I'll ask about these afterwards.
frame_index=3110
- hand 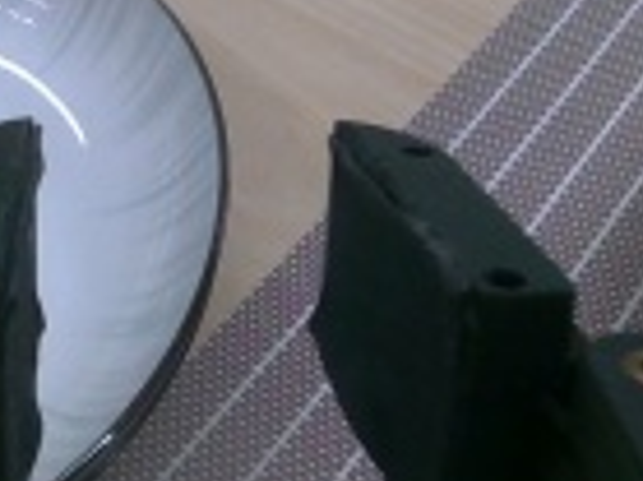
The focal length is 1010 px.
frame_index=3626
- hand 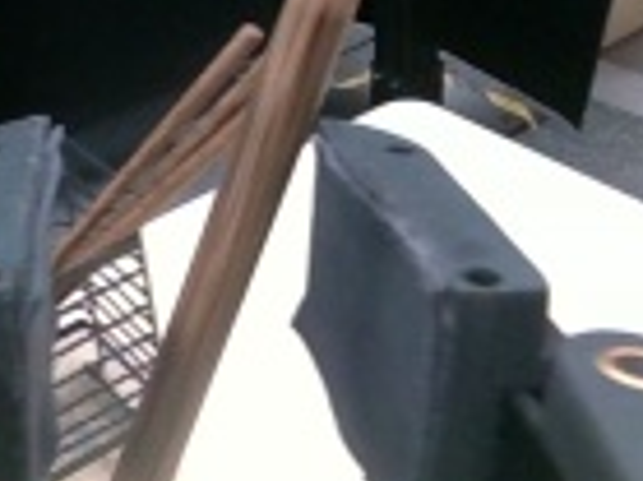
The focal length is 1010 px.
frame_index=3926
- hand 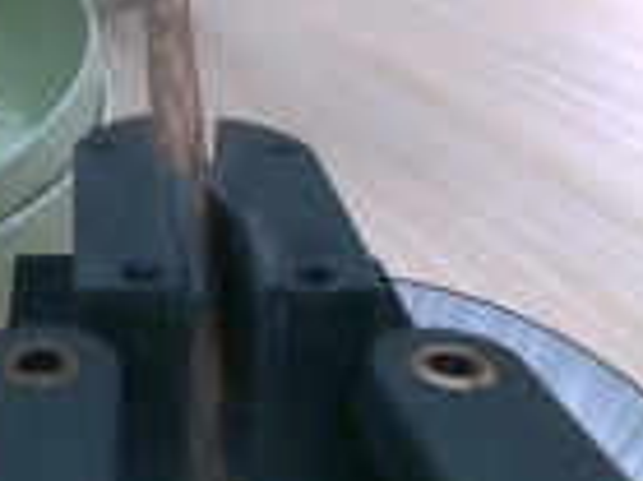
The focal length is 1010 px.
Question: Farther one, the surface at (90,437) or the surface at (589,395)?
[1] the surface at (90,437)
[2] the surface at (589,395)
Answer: 2

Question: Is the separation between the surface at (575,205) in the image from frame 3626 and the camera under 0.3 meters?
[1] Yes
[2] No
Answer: 2

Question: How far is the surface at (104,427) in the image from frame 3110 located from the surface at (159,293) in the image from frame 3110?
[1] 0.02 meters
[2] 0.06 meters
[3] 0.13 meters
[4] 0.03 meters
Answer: 4

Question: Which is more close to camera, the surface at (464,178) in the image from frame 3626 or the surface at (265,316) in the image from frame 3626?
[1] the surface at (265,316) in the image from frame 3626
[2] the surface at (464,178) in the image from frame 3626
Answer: 1

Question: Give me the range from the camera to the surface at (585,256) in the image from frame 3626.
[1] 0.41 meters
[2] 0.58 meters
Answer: 2

